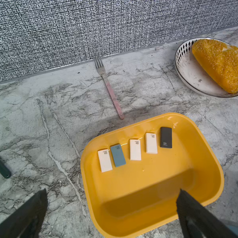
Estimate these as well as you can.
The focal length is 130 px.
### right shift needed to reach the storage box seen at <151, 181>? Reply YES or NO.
YES

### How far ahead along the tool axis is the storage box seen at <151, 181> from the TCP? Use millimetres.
138 millimetres ahead.

